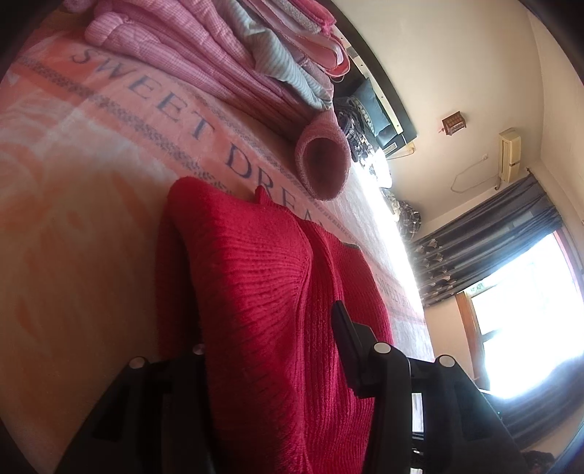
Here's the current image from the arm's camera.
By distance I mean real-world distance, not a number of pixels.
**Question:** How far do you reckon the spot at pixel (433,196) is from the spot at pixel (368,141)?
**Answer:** ~66.9 inches

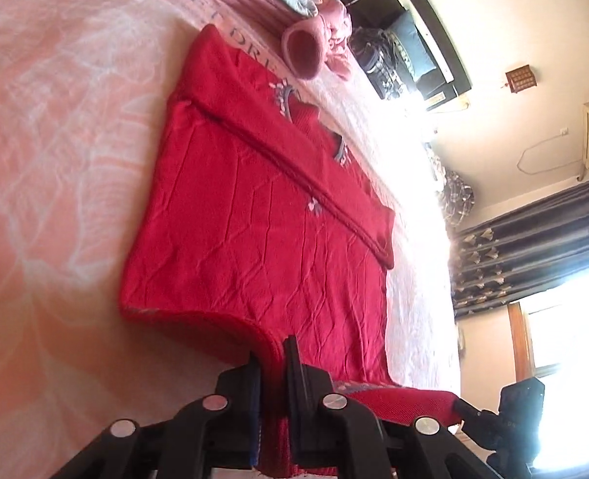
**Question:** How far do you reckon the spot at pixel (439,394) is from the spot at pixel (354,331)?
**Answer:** ~5.6 inches

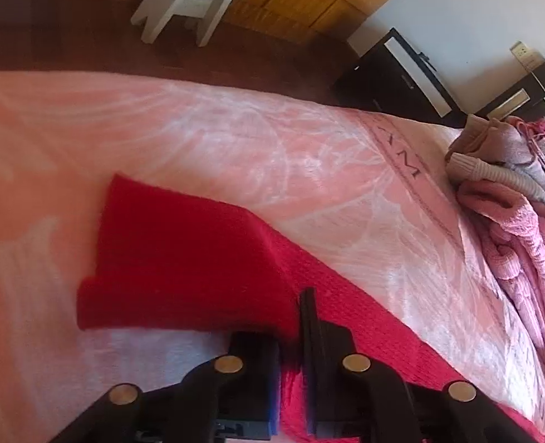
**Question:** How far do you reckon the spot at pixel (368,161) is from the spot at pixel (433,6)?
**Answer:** ~70.7 inches

